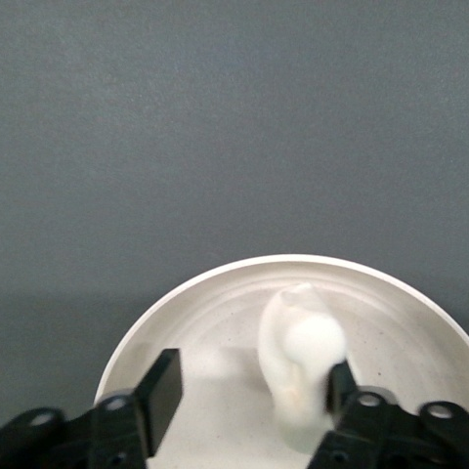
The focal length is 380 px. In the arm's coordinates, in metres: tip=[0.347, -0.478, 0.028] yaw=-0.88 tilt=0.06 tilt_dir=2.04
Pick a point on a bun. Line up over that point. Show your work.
Bun: at (298, 367)
Going straight down, the gripper lands at: (260, 356)
Error right in the image ≈ 0.019 m
Error up in the image ≈ 0.012 m, after correcting for the viewing angle (in raw pixels, the point is below the landing spot)
Image right, in the arm's axes = (cos(yaw), sin(yaw)) = (cos(-0.88), sin(-0.88)) = (0.637, -0.771)
Image up, in the arm's axes = (-sin(yaw), cos(yaw)) = (0.771, 0.637)
Move = error right × image right + error up × image up = 0.019 × (0.637, -0.771) + 0.012 × (0.771, 0.637) = (0.021, -0.007) m
Goal = tip + move = (0.347, -0.478) + (0.021, -0.007) = (0.368, -0.485) m
Distance to move = √(0.021² + (-0.007)²) = 0.022 m
Already lined up (within 0.02 m)? 0.022 ≥ 0.02, so no
